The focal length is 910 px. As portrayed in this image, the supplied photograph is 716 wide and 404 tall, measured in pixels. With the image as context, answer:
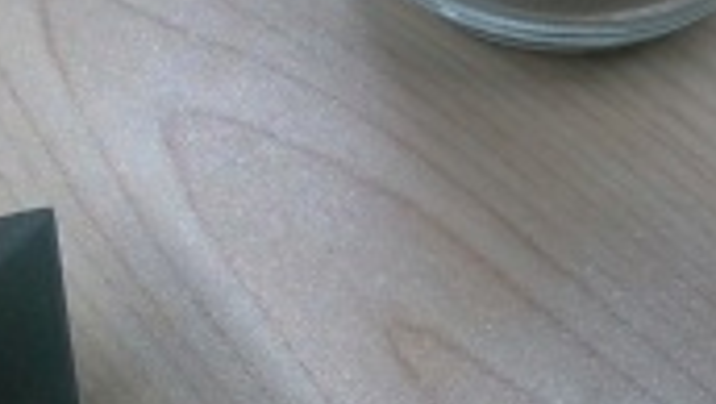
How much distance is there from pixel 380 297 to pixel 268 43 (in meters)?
0.03

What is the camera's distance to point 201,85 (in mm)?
92

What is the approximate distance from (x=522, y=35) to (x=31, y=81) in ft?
0.16

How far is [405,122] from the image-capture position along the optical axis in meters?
0.09

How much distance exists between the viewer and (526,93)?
90mm

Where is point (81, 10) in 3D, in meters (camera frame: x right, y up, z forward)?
(-0.029, 0.020, 0.097)

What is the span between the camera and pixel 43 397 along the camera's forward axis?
7.1 cm

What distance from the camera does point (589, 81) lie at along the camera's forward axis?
0.296 ft

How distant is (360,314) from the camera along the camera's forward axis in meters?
0.08

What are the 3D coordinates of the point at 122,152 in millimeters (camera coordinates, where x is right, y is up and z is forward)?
(-23, 5, 89)

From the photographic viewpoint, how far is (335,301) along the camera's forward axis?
3.22 inches

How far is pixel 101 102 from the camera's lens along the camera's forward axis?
92 mm

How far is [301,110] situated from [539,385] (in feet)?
0.12

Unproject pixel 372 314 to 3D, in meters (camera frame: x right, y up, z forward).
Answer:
(0.001, -0.010, 0.081)

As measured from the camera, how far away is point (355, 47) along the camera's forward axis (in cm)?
9.4

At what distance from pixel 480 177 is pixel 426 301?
1.4cm

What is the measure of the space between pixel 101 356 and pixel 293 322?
0.055 ft
